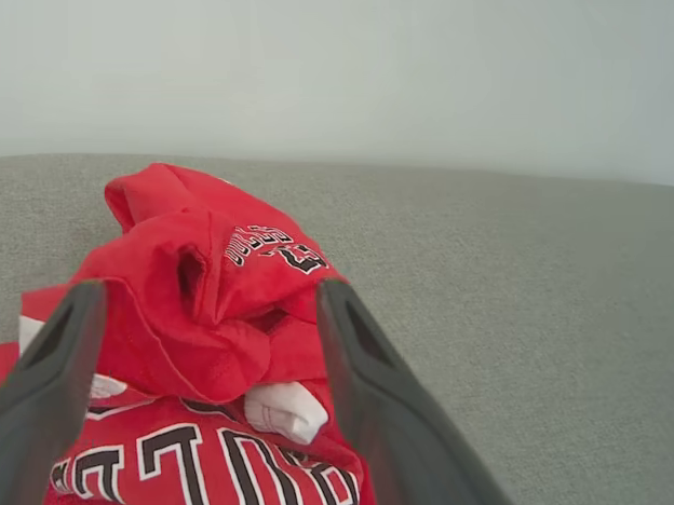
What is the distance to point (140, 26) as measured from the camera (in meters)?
0.426

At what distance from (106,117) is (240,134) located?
14.1cm

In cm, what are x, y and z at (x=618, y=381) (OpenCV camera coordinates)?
(20.7, 9.7, 44.1)

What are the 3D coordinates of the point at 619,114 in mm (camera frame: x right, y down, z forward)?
(344, -171, 720)

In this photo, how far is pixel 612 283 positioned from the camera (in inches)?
20.86

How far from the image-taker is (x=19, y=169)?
32.5 centimetres

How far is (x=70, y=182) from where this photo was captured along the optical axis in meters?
0.332

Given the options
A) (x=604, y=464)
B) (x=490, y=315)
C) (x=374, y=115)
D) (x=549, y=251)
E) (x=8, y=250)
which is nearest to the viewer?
(x=8, y=250)

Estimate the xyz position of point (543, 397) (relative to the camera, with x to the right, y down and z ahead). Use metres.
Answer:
(0.139, 0.100, 0.397)

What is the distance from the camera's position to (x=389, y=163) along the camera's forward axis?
2.123 feet

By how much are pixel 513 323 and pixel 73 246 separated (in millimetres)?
326

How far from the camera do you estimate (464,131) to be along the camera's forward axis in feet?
2.161

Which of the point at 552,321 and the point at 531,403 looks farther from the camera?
the point at 552,321

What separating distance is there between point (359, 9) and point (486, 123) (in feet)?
0.798

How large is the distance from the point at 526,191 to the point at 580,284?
4.81 inches

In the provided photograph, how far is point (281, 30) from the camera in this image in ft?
1.561

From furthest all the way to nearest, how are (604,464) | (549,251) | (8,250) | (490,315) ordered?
(549,251), (490,315), (604,464), (8,250)

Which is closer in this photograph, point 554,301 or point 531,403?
point 531,403

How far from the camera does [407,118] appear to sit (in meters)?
0.612

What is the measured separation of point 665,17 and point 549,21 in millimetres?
141

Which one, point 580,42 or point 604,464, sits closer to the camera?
point 604,464

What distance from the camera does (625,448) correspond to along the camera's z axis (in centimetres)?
39.9

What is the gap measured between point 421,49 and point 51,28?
35.0cm
